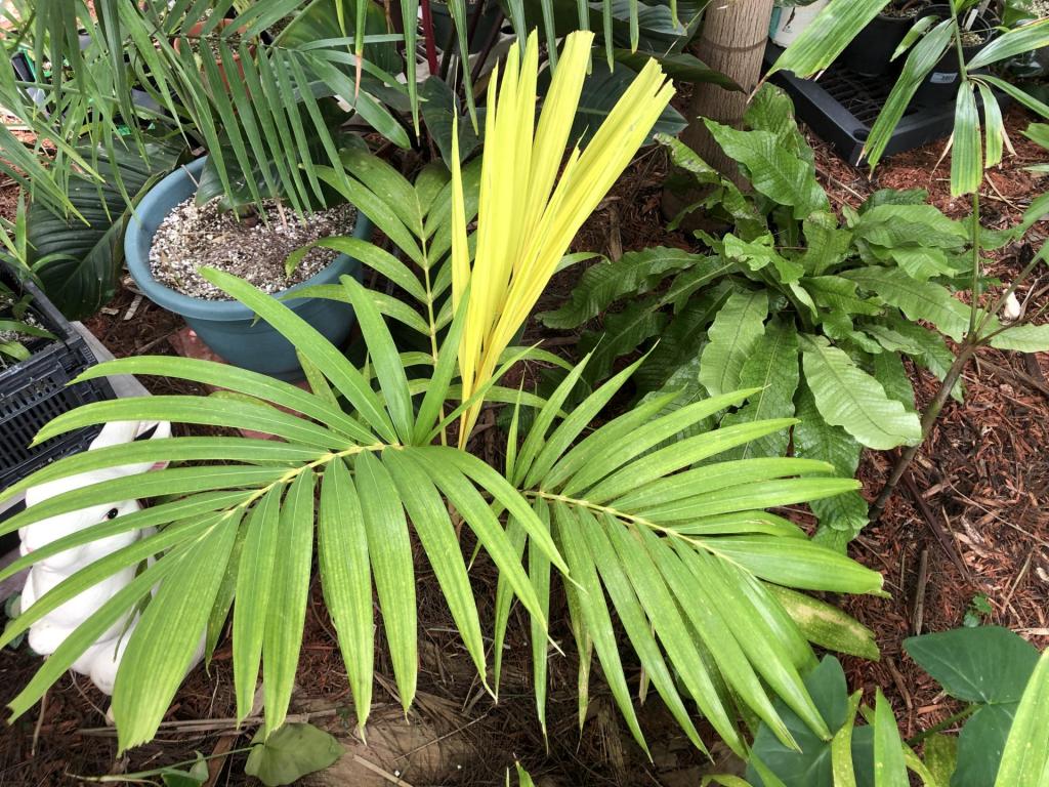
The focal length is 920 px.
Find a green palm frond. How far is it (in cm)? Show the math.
Position in the image: (681, 554)
Edge pixels: (552, 397), (826, 734)
Size in pixels = sqrt((826 - 552)**2 + (734 - 397)**2) = 434 px
Actual size ~ 39.8 cm
Distance from the camera = focal length * actual size / size in pixels = 920 * 39.8 / 434 = 84.4 cm
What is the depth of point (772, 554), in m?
0.83
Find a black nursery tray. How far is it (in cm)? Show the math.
Position in the image: (857, 111)
Edge pixels: (771, 79), (950, 133)
Size in pixels = sqrt((950 - 771)**2 + (133 - 79)**2) = 187 px
Actual size ~ 34.7 cm
Distance from the camera = focal length * actual size / size in pixels = 920 * 34.7 / 187 = 170.7 cm
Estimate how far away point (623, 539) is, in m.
0.84
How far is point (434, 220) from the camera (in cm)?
110.2
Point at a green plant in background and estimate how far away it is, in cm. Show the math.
Position in the image: (790, 302)
Edge pixels: (626, 255), (957, 387)
Size in pixels = sqrt((957 - 626)**2 + (387 - 255)**2) = 356 px
Actual size ~ 47.1 cm
Distance from the camera = focal length * actual size / size in pixels = 920 * 47.1 / 356 = 121.7 cm
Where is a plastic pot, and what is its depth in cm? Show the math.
Position in the image: (233, 314)
Edge pixels: (128, 225), (338, 345)
Size in pixels = sqrt((338 - 128)**2 + (345 - 225)**2) = 242 px
Actual size ~ 32.6 cm
Distance from the camera = focal length * actual size / size in pixels = 920 * 32.6 / 242 = 123.9 cm
